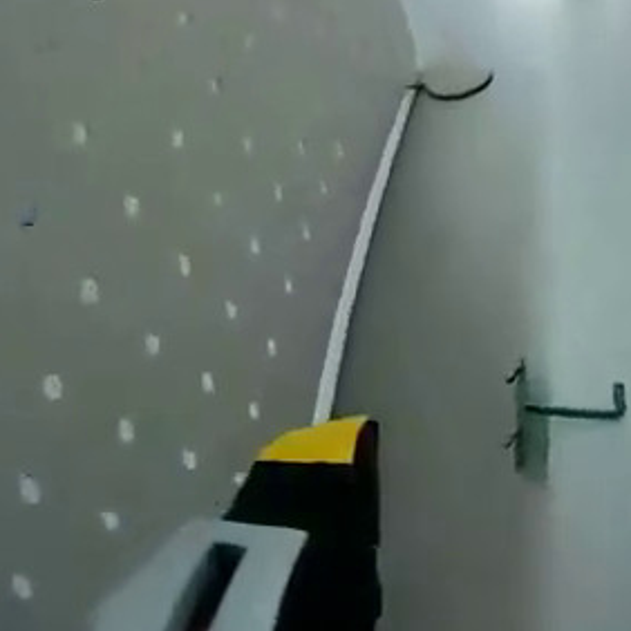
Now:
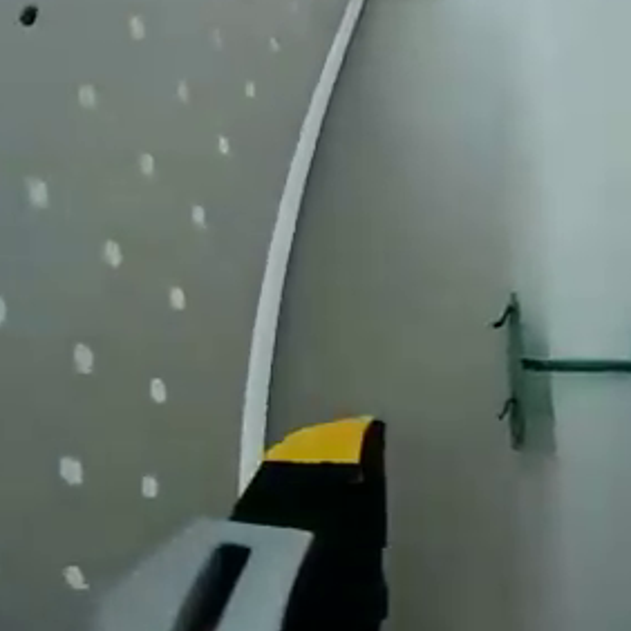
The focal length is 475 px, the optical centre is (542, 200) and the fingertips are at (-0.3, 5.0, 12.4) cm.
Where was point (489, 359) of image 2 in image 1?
[500, 402]
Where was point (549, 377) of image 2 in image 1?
[548, 420]
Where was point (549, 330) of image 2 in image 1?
[551, 382]
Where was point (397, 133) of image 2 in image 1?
[438, 228]
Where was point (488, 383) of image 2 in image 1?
[501, 422]
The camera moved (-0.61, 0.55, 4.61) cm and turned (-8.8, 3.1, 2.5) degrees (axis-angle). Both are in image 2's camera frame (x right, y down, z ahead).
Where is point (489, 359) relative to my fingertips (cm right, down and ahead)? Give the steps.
In image 1: (500, 402)
Lens distortion: too large to triangulate
Depth ≈ 13.5 cm
Right of the camera ≈ -1.6 cm
Down from the camera ≈ 4.7 cm
Offset = (right, down, depth) - fingertips = (-1.6, 4.7, 13.5) - (-0.3, 5.0, 12.4) = (-1.3, -0.3, 1.1) cm
Is that point where the fingertips would close? maybe
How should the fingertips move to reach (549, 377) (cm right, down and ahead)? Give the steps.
In image 1: (548, 420)
Lens distortion: too large to triangulate
Depth ≈ 13.1 cm
Right of the camera ≈ 0.2 cm
Down from the camera ≈ 5.1 cm
Offset = (right, down, depth) - fingertips = (0.2, 5.1, 13.1) - (-0.3, 5.0, 12.4) = (0.5, 0.1, 0.7) cm
Is that point where the fingertips would close? maybe
